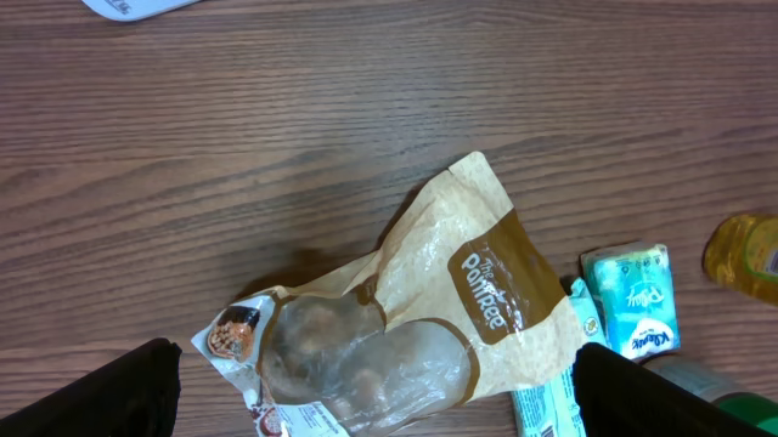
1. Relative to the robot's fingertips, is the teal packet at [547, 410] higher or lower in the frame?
lower
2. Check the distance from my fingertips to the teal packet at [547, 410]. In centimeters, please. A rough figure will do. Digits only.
23
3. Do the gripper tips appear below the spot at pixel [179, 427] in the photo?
no
